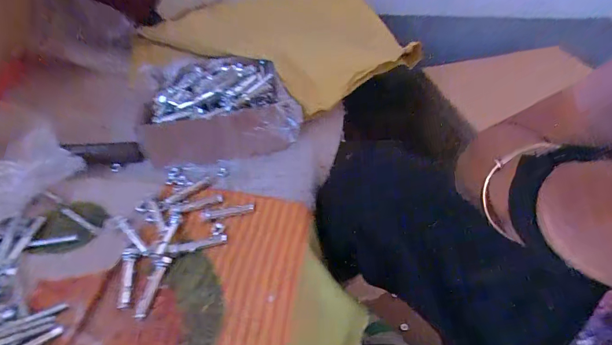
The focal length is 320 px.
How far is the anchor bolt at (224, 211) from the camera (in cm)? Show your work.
Opposite edges: (201, 217), (254, 207)
True size: about 6.0 cm
Apparent size = sqrt((254 - 201)^2 + (217 - 207)^2) = 54 px
Distance = focal length * true size / apparent size = 320 * 6.0 / 54 = 35.6 cm
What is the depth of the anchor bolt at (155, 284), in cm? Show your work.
Opposite edges: (165, 255), (137, 319)
True size: about 6.4 cm
Apparent size = sqrt((165 - 137)^2 + (319 - 255)^2) = 70 px
Distance = focal length * true size / apparent size = 320 * 6.4 / 70 = 29.3 cm
